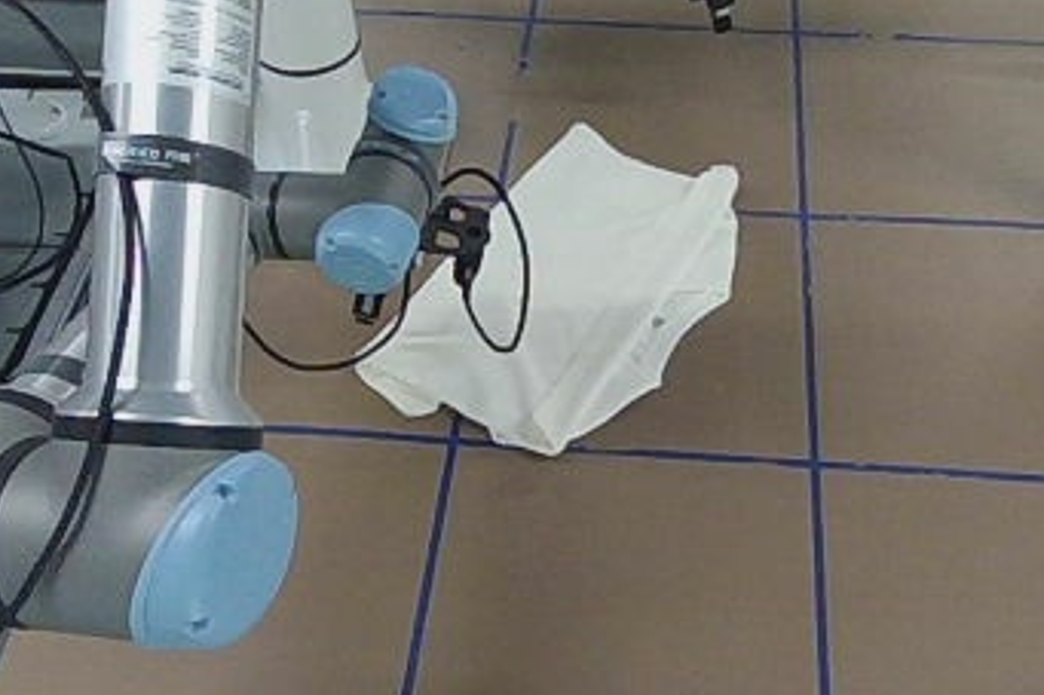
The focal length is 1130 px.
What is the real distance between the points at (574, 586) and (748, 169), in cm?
67.2
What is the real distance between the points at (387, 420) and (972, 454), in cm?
64.7
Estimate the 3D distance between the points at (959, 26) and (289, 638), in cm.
133.2
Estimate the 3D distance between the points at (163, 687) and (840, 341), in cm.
82.9
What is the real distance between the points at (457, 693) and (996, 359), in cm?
73.2
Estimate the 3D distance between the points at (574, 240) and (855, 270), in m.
0.352
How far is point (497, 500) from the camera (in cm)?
120.6
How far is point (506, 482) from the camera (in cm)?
122.0
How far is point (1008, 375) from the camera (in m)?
1.308
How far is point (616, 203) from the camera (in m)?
1.446
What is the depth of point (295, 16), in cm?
121.4
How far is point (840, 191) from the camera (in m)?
1.492
